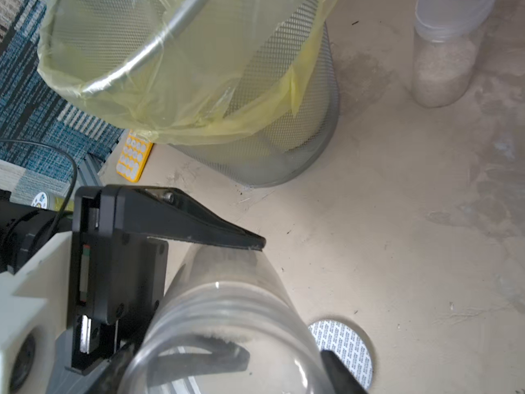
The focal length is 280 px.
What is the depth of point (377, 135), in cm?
35.6
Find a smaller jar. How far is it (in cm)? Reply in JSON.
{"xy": [456, 1], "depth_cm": 23.3}
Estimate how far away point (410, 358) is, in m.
0.29
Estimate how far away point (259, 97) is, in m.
0.23
